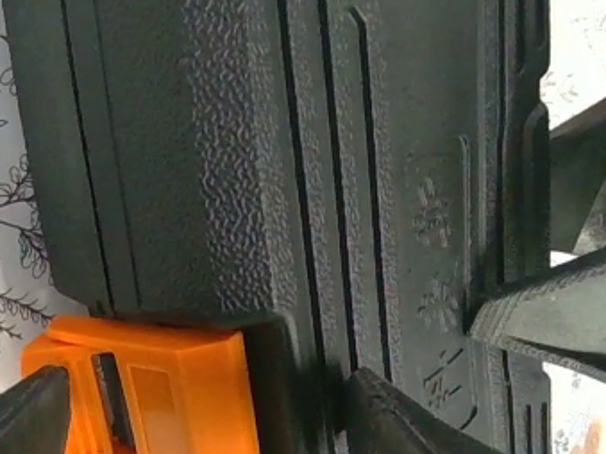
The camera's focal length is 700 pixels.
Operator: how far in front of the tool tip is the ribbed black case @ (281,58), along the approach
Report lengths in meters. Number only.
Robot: 0.030
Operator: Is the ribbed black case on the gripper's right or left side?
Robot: right
